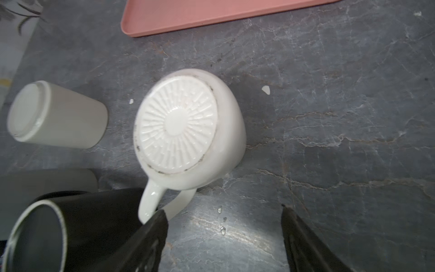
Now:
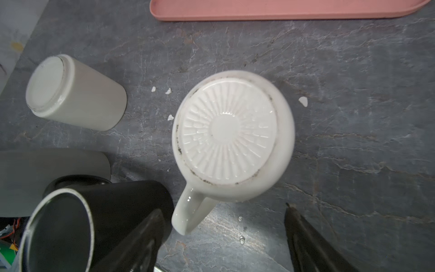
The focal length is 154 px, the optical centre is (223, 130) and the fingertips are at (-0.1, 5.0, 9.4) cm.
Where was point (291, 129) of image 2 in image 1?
[233, 113]
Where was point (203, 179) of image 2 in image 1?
[158, 170]
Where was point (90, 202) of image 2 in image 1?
[63, 208]
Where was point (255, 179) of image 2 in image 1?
[202, 163]
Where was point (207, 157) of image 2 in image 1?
[162, 150]
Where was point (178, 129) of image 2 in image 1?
[136, 129]
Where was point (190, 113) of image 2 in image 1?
[146, 113]
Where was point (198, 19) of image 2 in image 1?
[165, 30]
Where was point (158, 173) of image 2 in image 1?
[142, 180]
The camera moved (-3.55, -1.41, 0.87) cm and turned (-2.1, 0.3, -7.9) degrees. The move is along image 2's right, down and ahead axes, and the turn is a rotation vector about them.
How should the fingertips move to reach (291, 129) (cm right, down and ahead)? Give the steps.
Same point in image 1: (233, 113)
Lens distortion: small
Corrected for the turn = (233, 113) rotated by (2.1, -0.3, 7.9) degrees = (235, 109)
Parallax in x = 235 - 291 = -56 px
Pixels from centre = 235 - 223 = 12 px
Depth = (focal length * move right - pixels from centre * move ahead) / parallax = (154 * (-3.55) - 12 * 0.87) / (-56) = (-546.7 - 10.44) / (-56) = -557.14 / (-56) = 9.9 cm
Right of the camera = (x - centre x) * depth / focal length = (291 - 223) * 9.9 / 154 = 4.4 cm
Down from the camera = (y - centre y) * depth / focal length = (129 - 130) * 9.9 / 154 = -0.1 cm
From the fingertips = (right, down, depth) - fingertips = (4.4, -0.1, 9.9) - (-0.1, 5.0, 9.4) = (4.5, -5.1, 0.5) cm
Between the fingers? no
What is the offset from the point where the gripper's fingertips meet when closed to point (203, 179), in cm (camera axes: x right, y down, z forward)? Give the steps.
Same point in image 1: (158, 170)
Lens distortion: small
Corrected for the turn = (158, 170) rotated by (2.1, -0.3, 7.9) degrees = (153, 155)
Parallax in x = 153 - 203 = -50 px
Pixels from centre = 153 - 223 = -70 px
Depth = (focal length * move right - pixels from centre * move ahead) / parallax = (154 * (-3.55) - (-70) * 0.87) / (-50) = (-546.7 - (-60.9)) / (-50) = -485.8 / (-50) = 9.7 cm
Right of the camera ~ -1.2 cm
Down from the camera ~ 2.9 cm
From the fingertips = (right, down, depth) - fingertips = (-1.2, 2.9, 9.7) - (-0.1, 5.0, 9.4) = (-1.1, -2.1, 0.3) cm
Between the fingers? maybe
